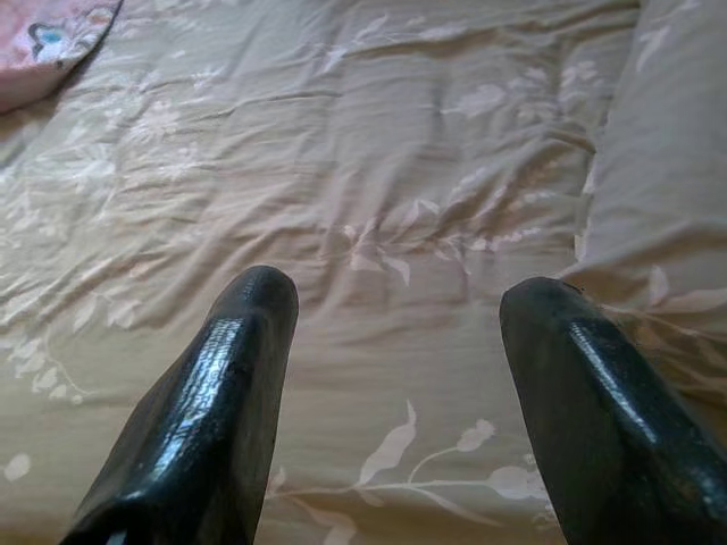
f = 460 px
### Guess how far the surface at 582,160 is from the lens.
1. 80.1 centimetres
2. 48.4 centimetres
2

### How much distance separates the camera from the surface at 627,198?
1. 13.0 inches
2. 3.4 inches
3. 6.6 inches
1

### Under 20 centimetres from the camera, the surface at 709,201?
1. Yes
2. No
2

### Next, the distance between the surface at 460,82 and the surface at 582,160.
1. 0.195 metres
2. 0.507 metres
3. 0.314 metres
1

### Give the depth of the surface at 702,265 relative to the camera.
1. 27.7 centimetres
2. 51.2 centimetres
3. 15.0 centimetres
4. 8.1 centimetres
1

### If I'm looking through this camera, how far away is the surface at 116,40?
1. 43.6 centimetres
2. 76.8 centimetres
2

